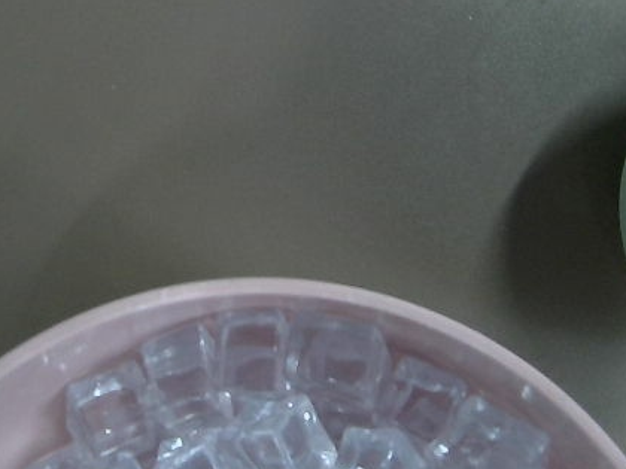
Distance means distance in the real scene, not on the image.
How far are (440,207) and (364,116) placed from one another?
43 millimetres

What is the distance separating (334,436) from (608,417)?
12.0 centimetres

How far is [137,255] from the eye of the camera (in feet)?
0.803

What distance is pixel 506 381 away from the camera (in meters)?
0.181

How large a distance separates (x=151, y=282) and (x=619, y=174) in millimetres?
174

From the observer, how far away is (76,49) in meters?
0.243

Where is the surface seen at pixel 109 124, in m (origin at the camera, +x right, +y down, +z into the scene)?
(-0.074, -0.040, 0.244)

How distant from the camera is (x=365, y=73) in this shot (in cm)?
25.2

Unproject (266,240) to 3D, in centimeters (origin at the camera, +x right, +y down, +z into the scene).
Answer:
(-1.7, 0.2, 24.9)

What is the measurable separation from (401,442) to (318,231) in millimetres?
87

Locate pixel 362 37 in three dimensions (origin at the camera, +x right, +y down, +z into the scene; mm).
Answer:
(18, -72, 252)

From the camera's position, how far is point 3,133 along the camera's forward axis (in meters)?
0.241

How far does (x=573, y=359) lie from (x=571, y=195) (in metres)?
0.059

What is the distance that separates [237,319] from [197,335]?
0.039 feet

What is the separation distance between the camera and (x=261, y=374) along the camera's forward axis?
0.189 metres

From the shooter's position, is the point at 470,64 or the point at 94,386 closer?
the point at 94,386

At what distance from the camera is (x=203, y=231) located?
0.810ft

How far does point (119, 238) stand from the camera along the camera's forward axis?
24.4cm

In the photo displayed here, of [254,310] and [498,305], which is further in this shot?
[498,305]

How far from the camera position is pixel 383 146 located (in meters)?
0.252

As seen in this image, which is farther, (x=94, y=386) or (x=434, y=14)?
(x=434, y=14)
